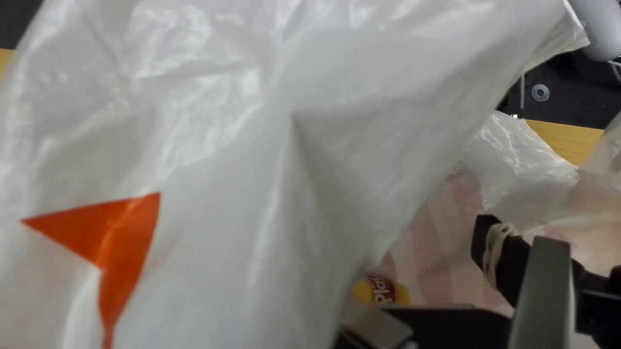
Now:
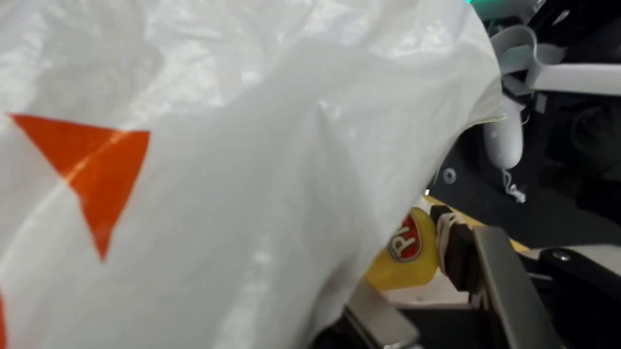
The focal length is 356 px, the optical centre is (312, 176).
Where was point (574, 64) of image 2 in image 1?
out of view
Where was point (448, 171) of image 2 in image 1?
[537, 88]
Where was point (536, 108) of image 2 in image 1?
out of view
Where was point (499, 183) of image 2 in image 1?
[611, 78]
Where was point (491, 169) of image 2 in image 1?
[594, 65]
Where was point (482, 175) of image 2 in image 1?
[584, 78]
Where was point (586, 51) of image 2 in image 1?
out of view
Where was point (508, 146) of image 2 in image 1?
[606, 30]
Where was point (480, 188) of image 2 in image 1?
[585, 94]
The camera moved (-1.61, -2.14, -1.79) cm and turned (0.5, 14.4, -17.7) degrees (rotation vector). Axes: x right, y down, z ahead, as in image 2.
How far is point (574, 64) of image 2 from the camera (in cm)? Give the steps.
In image 1: out of view, so can't triangulate
Depth ≈ 29.8 cm
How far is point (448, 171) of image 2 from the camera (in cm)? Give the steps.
In image 1: (537, 88)
Lens distortion: small
Without the rotation = (537, 88) rotated by (-0.5, -14.4, 17.7) degrees = (441, 153)
Parallax in y = 153 - 171 = -18 px
Pixels from centre = 153 - 176 = -23 px
Depth = (focal length · move down - pixels from centre · move ahead) / parallax = (356 · (-2.14) - (-23) · (-1.79)) / (-18) = (-761.84 - 41.17) / (-18) = -803.01 / (-18) = 44.6 cm
